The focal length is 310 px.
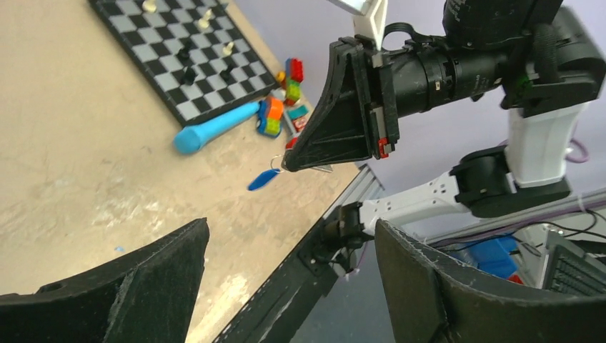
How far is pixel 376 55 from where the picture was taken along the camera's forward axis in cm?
22.4

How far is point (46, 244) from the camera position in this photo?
0.427 metres

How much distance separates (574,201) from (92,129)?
3.179ft

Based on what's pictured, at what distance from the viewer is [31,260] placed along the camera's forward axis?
1.350 ft

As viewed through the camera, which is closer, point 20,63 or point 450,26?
point 450,26

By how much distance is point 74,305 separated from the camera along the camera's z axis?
6.1 cm

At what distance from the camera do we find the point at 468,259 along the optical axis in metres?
1.099

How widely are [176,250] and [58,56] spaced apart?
620mm

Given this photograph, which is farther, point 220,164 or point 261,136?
point 261,136

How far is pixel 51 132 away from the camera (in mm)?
480

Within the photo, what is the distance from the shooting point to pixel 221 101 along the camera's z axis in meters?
0.684

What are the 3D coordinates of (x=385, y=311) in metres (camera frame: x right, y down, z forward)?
(0.194, 0.342, 0.762)

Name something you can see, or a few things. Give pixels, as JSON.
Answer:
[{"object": "small wire ring", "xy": [276, 161]}]

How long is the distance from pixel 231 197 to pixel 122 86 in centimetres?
29.6

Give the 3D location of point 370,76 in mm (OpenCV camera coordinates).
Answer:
(51, -79, 250)

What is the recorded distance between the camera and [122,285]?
0.251 feet

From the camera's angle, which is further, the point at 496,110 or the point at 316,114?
the point at 496,110

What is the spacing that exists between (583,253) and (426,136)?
427 millimetres
